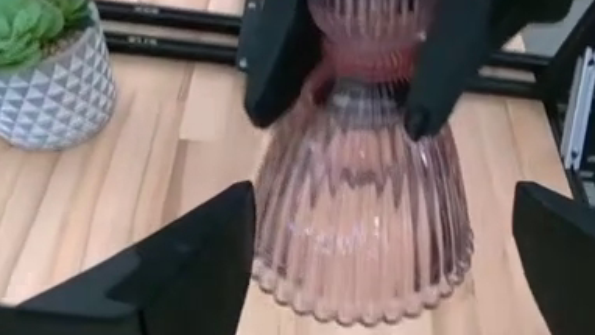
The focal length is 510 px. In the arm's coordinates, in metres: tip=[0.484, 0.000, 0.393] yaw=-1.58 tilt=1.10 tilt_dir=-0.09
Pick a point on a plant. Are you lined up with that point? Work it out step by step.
Plant: at (5, 14)
Spot straight below the gripper: (386, 216)
Gap right in the image ≈ -0.269 m
Gap up in the image ≈ 0.293 m
Image right, in the arm's axes = (cos(yaw), sin(yaw)) = (cos(-1.58), sin(-1.58)) = (-0.009, -1.000)
Image up, in the arm's axes = (-sin(yaw), cos(yaw)) = (1.000, -0.009)
Move = gap right · image right + gap up · image up = -0.269 · (-0.009, -1.000) + 0.293 · (1.000, -0.009) = (0.295, 0.266) m
Target = tip + move = (0.484, 0.000) + (0.295, 0.266) = (0.779, 0.266) m
Distance to move = √(0.295² + 0.266²) = 0.397 m
Lined up (within 0.02 m)? 0.397 ≥ 0.02, so no
